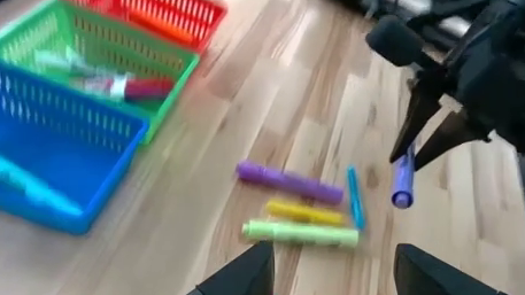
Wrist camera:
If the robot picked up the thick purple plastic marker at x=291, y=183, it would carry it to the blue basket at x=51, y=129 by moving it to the left in the frame.
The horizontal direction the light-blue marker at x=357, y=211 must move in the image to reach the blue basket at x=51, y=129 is left.
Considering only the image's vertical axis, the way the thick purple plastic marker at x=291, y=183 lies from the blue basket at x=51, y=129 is down.
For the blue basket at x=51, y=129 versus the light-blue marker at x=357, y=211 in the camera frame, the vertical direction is up.
